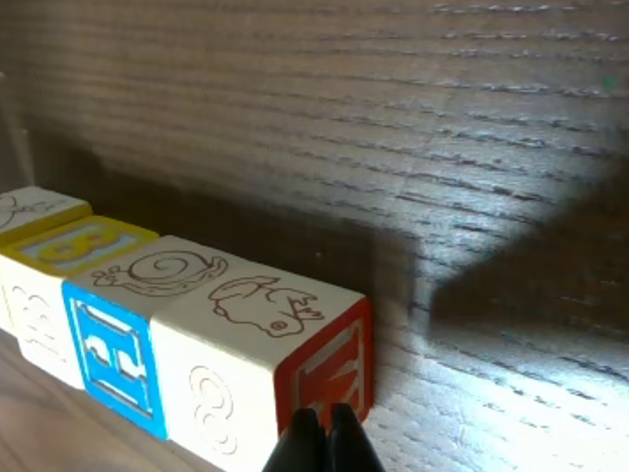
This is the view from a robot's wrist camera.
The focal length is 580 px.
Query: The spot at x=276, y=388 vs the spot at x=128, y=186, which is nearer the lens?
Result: the spot at x=276, y=388
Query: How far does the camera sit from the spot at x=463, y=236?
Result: approx. 9.4 cm
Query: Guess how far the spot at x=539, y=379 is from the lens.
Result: approx. 9.4 cm
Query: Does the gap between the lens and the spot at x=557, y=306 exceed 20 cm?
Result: no
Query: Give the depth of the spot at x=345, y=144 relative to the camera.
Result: approx. 10.1 cm
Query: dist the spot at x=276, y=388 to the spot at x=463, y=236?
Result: approx. 3.9 cm
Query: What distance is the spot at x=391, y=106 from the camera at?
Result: approx. 9.3 cm
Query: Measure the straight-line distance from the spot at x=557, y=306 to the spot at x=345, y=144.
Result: approx. 4.4 cm
